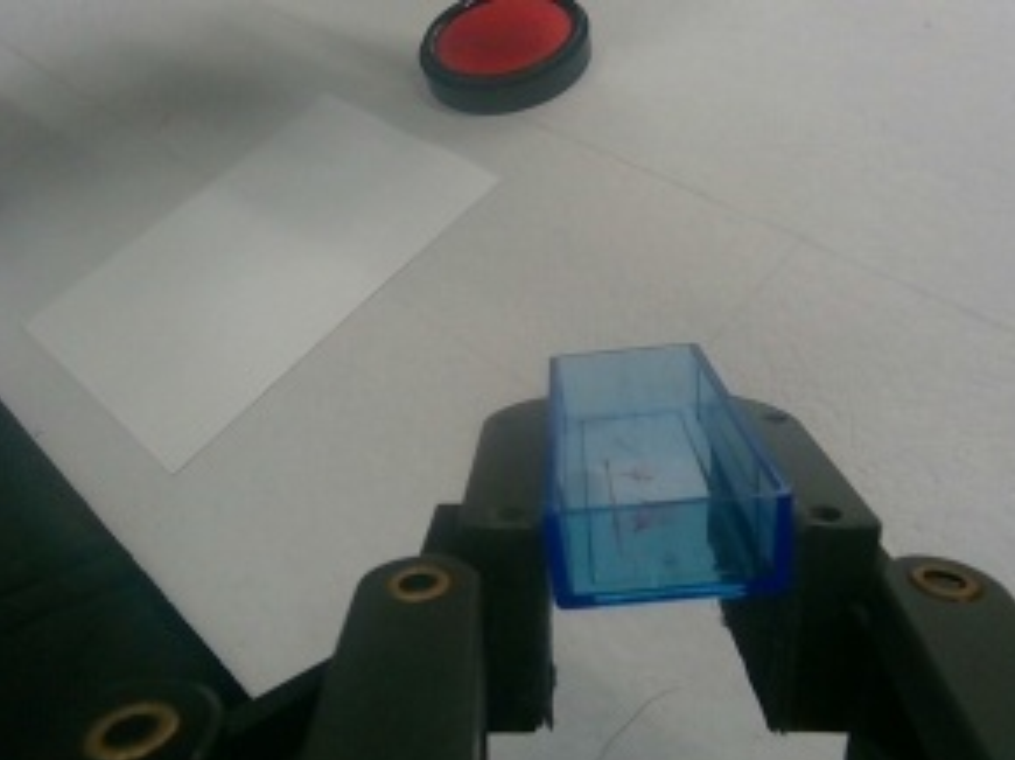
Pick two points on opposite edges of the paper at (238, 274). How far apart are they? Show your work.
Actual size ≈ 14.5 cm
Edge pixels: (103, 397), (400, 129)
Apparent size = √((400 − 103)² + (397 − 129)²) = 400 px
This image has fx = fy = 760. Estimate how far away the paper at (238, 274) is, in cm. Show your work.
Depth = focal length × actual size ÷ apparent size = 760 × 14.5 ÷ 400 = 27.6 cm
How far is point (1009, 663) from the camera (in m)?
0.06
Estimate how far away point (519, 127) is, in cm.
28.8
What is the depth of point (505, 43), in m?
0.30
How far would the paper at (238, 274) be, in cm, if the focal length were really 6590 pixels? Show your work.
Depth = focal length × actual size ÷ apparent size = 6590 × 14.5 ÷ 400 = 238.9 cm
